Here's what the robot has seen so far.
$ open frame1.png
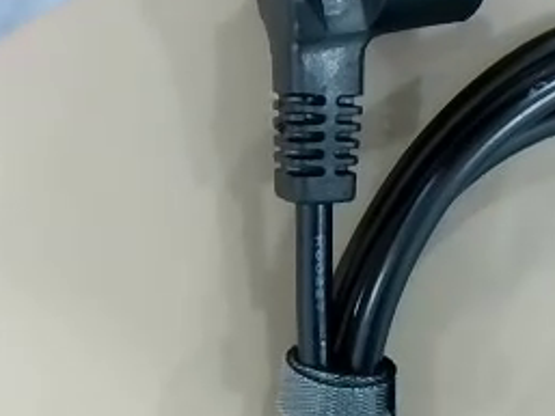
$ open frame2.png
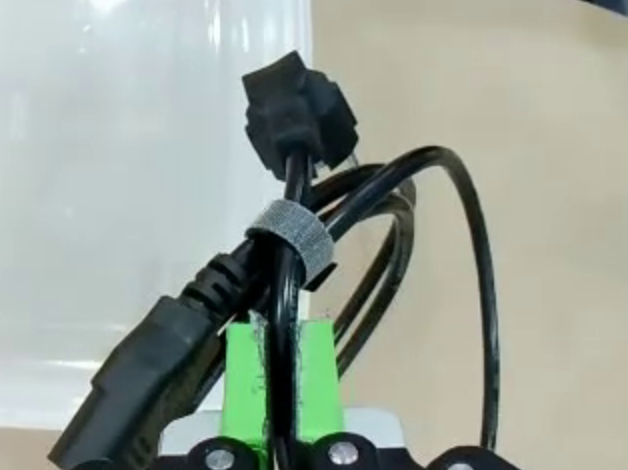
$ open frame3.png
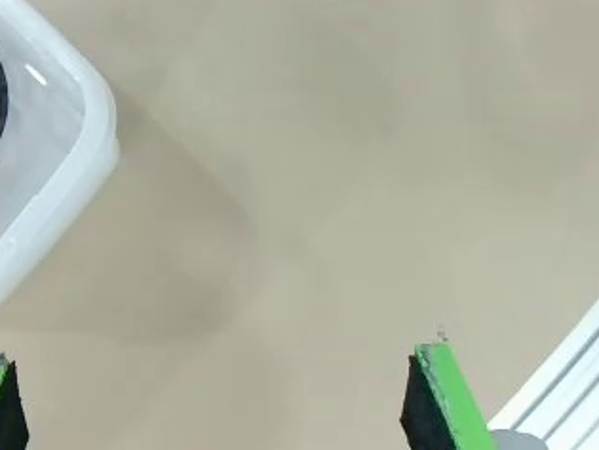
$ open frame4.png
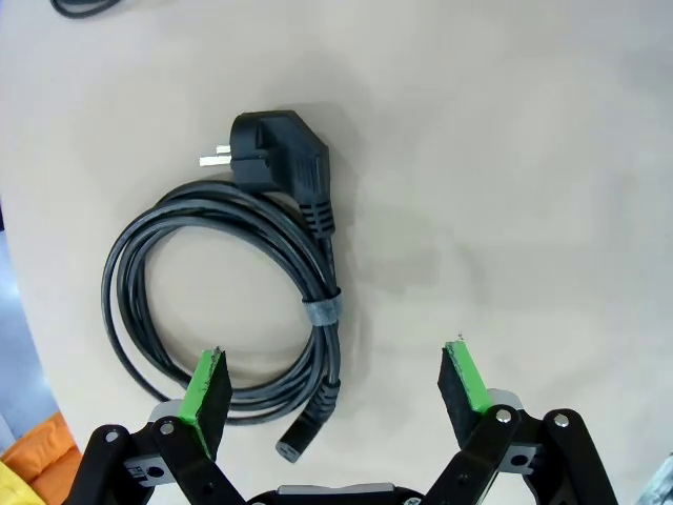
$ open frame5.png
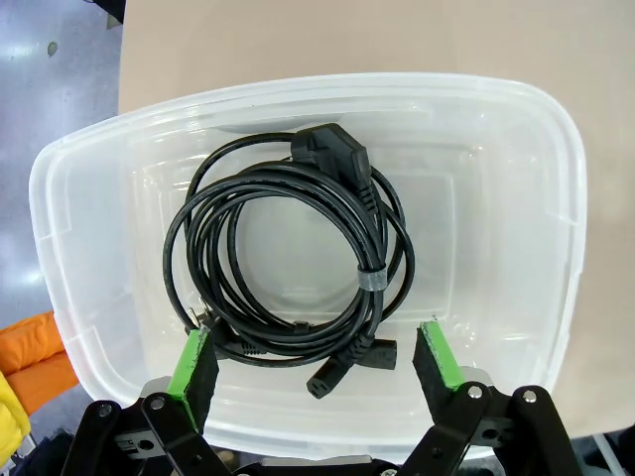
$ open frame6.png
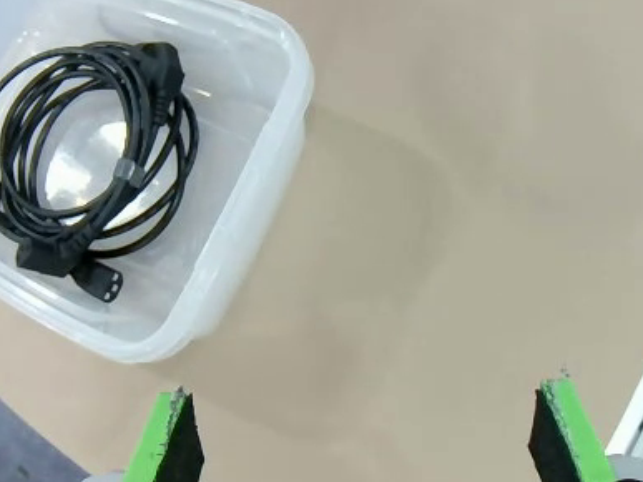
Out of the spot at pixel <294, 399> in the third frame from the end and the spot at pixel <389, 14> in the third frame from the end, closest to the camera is the spot at pixel <389, 14> in the third frame from the end.
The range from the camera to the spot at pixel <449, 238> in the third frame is 42 cm.
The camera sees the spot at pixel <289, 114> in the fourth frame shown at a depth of 15 cm.
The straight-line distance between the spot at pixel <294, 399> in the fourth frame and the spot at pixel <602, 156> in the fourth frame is 21 cm.
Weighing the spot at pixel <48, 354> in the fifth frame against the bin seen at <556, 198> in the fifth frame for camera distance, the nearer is the bin seen at <556, 198> in the fifth frame.
